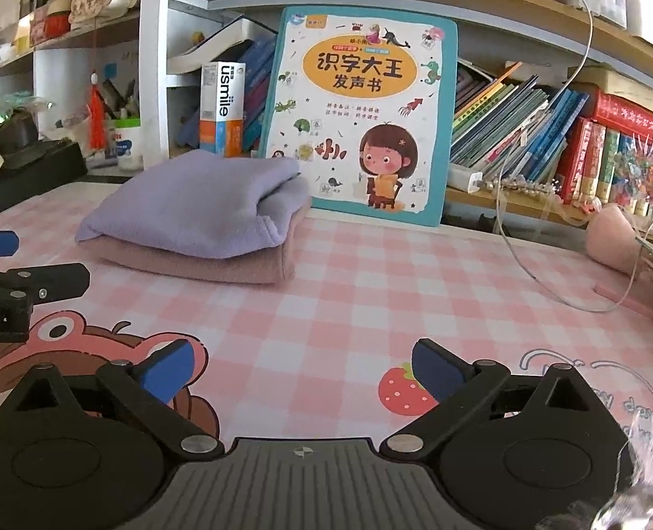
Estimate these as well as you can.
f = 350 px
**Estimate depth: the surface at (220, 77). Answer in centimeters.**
41.6 cm

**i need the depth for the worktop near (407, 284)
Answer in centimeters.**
28.8 cm

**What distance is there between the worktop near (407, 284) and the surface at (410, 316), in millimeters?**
44 mm

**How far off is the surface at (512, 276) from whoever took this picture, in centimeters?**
31.4 cm

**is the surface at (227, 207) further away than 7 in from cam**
yes

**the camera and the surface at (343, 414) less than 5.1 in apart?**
no

